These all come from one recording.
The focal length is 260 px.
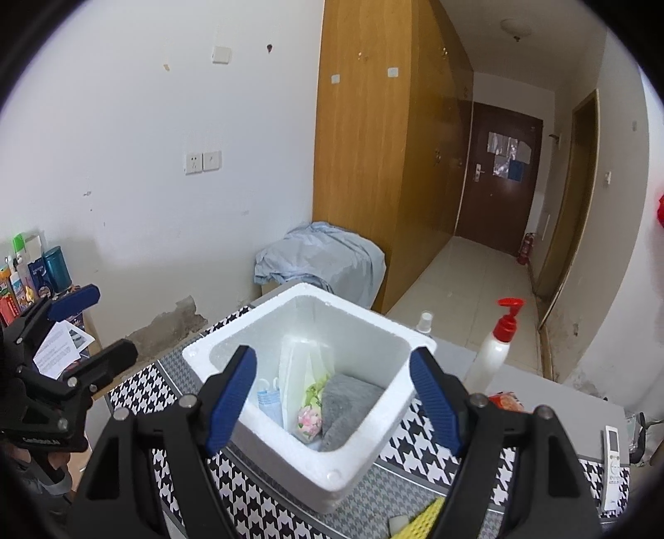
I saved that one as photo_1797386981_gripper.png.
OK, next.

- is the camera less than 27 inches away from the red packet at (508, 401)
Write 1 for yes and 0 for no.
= 1
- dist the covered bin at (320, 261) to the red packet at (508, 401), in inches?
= 41.3
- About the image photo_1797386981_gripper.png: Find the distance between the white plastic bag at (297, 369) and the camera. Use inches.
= 11.4
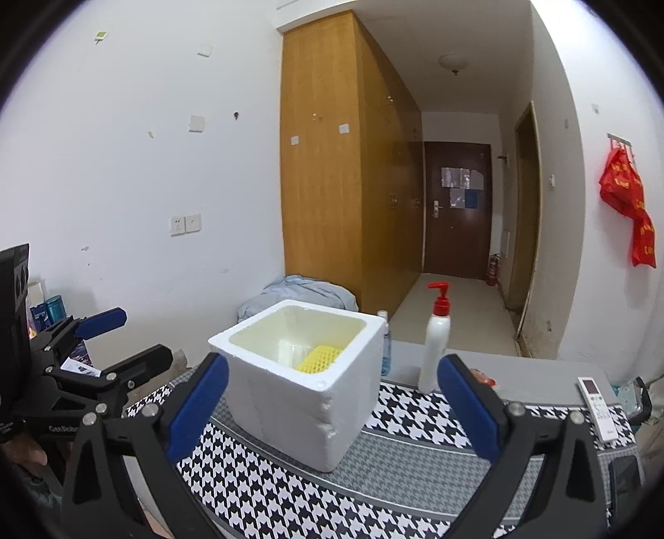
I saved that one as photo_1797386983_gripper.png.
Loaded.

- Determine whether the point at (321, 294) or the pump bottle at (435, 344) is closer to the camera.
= pump bottle at (435, 344)
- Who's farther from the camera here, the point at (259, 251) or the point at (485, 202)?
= point at (485, 202)
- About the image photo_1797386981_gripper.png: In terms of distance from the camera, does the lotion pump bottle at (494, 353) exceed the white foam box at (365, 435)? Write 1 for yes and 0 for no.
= 1
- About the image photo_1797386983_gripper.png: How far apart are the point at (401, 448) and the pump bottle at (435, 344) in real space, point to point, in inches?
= 6.7
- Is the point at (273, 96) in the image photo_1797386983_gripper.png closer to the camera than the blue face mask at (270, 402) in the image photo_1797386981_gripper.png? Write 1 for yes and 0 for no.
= 0
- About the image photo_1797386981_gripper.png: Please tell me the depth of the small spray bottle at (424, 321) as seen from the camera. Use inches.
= 12.7
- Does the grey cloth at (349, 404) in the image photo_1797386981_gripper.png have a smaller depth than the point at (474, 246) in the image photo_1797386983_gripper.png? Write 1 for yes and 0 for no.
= 1
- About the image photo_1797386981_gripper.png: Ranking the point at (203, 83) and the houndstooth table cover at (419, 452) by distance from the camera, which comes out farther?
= point at (203, 83)
